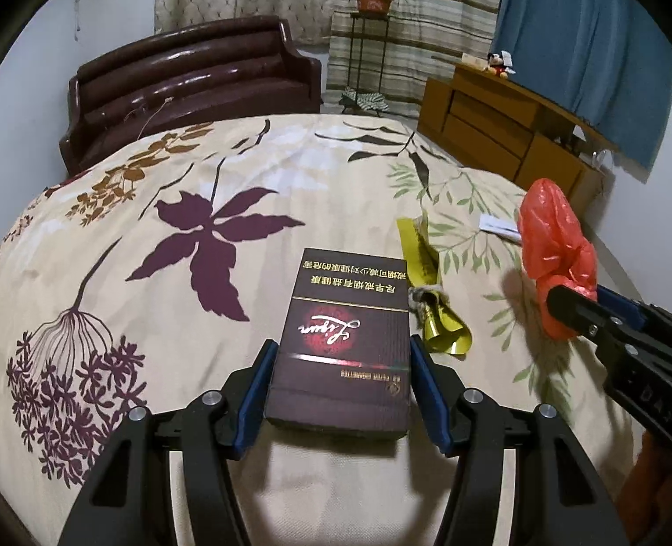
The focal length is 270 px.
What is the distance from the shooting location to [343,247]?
0.173 meters

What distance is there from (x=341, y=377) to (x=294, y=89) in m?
2.014

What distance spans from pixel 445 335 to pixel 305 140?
0.286 metres

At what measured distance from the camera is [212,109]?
1.334m

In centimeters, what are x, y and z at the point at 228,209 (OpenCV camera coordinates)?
(-8.3, -4.9, 19.2)

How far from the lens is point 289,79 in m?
1.679

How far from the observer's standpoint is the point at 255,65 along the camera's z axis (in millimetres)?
1627

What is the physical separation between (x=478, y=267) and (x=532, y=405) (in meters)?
0.101

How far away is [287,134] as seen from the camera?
0.326 metres

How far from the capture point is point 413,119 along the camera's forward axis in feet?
6.802

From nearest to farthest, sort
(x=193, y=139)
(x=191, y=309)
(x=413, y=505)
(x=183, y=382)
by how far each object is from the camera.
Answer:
(x=413, y=505), (x=183, y=382), (x=191, y=309), (x=193, y=139)

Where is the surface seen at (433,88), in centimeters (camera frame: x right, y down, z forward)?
(69.4, -134.6, 152.6)

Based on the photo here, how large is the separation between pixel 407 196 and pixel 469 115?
1.667 meters

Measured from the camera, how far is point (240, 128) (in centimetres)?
35.0

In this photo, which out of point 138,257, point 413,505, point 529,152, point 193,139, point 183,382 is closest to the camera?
point 413,505

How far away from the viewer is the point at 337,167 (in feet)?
0.783

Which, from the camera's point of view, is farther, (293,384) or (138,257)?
(138,257)

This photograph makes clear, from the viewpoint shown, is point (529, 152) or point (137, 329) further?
point (529, 152)

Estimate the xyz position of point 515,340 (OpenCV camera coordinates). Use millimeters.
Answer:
(110, 41, 135)

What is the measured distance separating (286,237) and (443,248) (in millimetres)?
109

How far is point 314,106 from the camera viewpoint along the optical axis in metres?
1.760

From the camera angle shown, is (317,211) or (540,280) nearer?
(540,280)

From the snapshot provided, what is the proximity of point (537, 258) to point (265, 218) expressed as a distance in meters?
0.180
